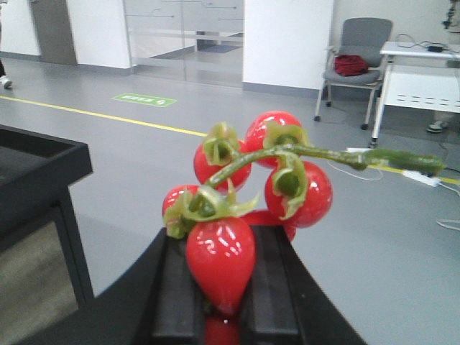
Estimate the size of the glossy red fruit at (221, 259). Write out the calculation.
Actual size ≈ 2.2 cm
Edges: (221, 219), (221, 312)
Size in the image = 312 - 219 = 93 px
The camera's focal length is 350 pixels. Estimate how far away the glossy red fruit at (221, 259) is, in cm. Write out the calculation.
Depth = focal length * actual size / size in the image = 350 * 2.2 / 93 = 8.3 cm
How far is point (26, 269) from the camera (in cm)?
105.8
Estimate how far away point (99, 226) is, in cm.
195.3
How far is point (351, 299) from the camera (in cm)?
149.8
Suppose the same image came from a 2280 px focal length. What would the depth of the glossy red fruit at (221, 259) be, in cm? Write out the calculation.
Depth = focal length * actual size / size in the image = 2280 * 2.2 / 93 = 53.9 cm
